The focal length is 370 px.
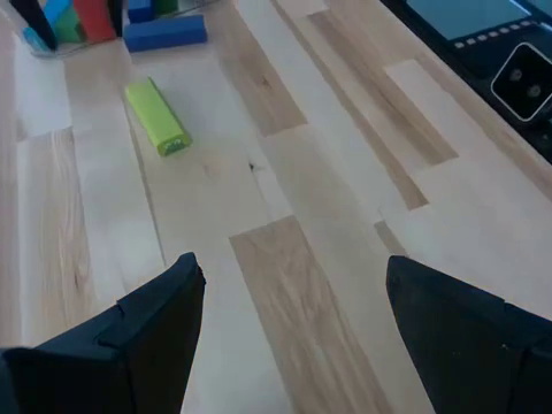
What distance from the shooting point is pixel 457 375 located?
0.076 meters

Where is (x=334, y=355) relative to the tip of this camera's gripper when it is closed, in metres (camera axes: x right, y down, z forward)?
(0.026, 0.060, 0.091)

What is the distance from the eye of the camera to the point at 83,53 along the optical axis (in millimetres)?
348

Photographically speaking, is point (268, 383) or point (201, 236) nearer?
point (268, 383)

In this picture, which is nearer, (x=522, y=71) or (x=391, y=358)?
(x=391, y=358)

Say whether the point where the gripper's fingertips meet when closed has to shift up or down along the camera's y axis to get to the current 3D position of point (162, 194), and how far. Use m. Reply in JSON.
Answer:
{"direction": "up", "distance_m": 0.029}

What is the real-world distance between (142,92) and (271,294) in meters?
0.195

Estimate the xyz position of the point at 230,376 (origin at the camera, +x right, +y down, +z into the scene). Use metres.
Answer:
(-0.024, 0.090, 0.195)

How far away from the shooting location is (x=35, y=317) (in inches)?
8.33

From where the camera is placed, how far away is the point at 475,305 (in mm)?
74

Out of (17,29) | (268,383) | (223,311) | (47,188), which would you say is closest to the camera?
(268,383)

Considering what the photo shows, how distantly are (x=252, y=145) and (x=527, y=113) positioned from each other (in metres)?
0.199

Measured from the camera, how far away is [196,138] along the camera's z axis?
11.32 inches

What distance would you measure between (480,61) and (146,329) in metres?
0.363

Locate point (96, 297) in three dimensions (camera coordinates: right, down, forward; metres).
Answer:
(-0.109, 0.054, 0.219)

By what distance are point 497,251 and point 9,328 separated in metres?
0.296

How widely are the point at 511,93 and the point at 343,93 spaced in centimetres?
12.2

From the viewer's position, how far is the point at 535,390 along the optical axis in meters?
0.057

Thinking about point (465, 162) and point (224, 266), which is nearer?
point (224, 266)

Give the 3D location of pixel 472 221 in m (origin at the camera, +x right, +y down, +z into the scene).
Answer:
(0.127, 0.009, 0.246)

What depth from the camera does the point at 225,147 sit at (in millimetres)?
282

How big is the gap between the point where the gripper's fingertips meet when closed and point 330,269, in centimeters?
12.3

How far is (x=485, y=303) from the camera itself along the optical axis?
7.6 cm

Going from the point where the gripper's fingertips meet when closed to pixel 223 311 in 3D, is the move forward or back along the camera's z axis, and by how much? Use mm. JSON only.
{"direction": "forward", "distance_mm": 105}

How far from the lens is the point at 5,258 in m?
0.232

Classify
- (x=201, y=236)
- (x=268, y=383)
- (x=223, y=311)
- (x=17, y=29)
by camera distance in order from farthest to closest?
1. (x=17, y=29)
2. (x=201, y=236)
3. (x=223, y=311)
4. (x=268, y=383)

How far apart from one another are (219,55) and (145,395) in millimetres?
329
